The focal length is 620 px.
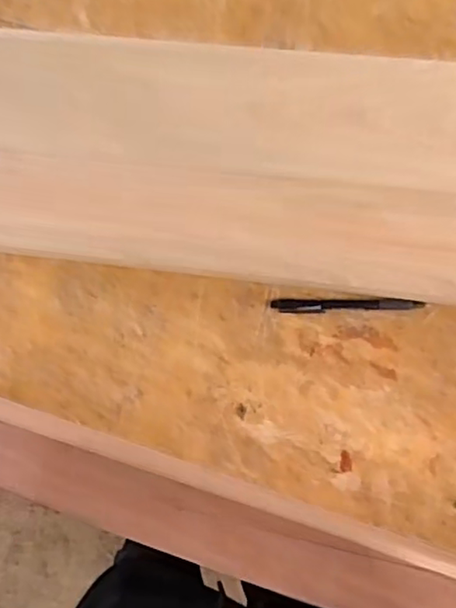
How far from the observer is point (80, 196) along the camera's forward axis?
0.571 metres

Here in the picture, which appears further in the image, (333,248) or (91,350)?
(91,350)

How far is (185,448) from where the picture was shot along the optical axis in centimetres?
55.6

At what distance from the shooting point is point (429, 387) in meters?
0.553

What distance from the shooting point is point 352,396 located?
21.82 inches

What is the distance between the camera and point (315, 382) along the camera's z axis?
55.7 cm

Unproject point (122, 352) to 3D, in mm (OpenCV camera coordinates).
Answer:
(-99, 46, 572)

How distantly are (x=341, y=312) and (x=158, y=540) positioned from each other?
0.864ft

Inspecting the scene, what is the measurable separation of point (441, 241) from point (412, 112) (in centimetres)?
10.3

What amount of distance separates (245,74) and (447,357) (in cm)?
29.5

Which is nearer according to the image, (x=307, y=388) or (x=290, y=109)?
(x=290, y=109)

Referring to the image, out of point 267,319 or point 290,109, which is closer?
point 290,109

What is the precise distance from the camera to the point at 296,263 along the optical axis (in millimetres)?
517

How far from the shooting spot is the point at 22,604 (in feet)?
4.230

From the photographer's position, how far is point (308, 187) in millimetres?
515

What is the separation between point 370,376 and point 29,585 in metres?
1.077

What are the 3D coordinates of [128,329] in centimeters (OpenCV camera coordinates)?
(-9.3, 2.5, 57.5)

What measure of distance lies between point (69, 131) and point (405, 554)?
459 millimetres

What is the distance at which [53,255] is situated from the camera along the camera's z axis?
0.585 m

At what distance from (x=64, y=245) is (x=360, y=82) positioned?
0.291m

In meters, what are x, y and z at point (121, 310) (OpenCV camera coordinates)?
(-0.100, 0.007, 0.577)
